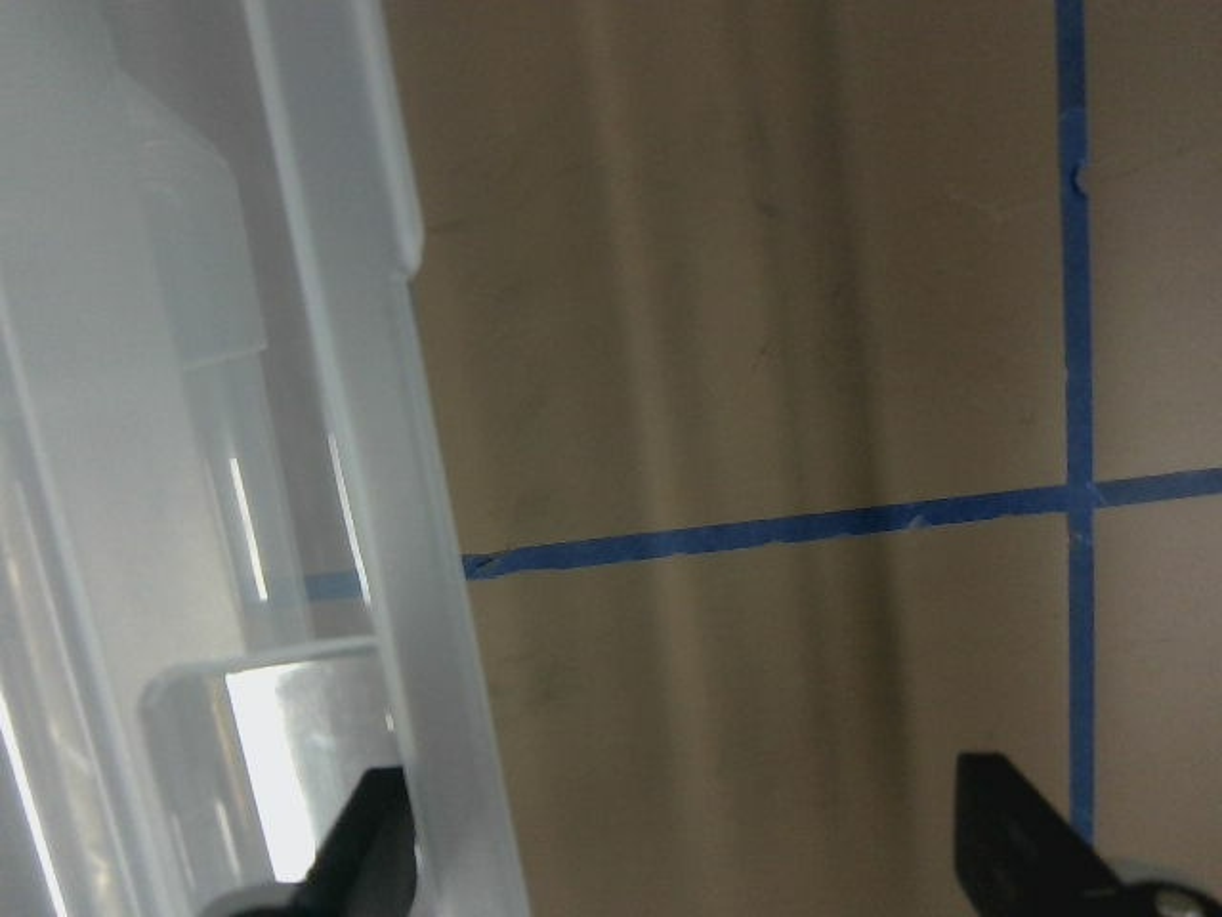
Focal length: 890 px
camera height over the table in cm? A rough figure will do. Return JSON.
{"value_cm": 31}

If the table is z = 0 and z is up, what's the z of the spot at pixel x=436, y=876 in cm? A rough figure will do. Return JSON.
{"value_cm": 14}

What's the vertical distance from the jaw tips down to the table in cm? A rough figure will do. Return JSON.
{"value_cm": 17}

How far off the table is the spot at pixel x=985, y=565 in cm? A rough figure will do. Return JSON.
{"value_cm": 0}

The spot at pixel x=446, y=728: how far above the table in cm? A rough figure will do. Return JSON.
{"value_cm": 13}

